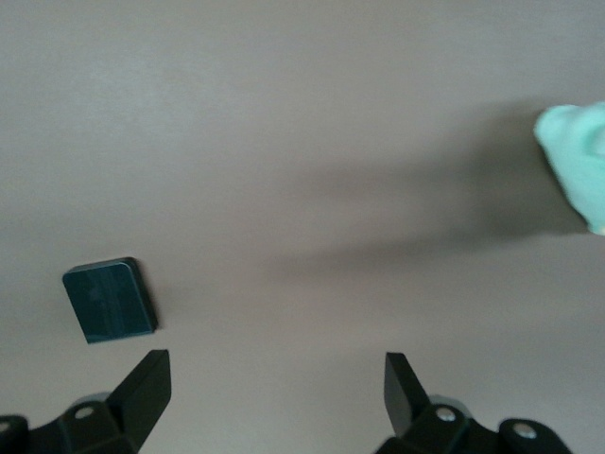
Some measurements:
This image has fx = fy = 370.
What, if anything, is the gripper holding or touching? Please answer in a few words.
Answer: Nothing; the gripper is empty.
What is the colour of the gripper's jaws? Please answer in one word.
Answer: Black
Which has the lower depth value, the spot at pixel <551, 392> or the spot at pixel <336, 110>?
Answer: The spot at pixel <336, 110> is closer.
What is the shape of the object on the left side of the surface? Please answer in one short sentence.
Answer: It is a roughly rectangular block with rounded corners.
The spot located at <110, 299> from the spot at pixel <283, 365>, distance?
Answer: Somewhere around 19.6cm.
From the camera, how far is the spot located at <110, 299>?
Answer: About 37.0cm.
